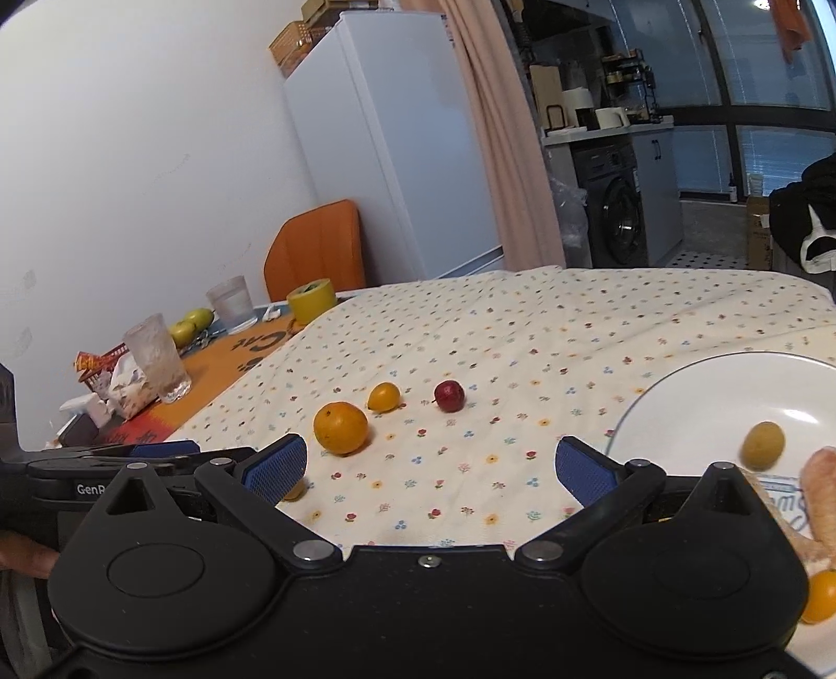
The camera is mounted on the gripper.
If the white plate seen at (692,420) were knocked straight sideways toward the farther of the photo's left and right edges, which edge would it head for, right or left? left
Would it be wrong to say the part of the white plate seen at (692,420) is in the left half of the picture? yes
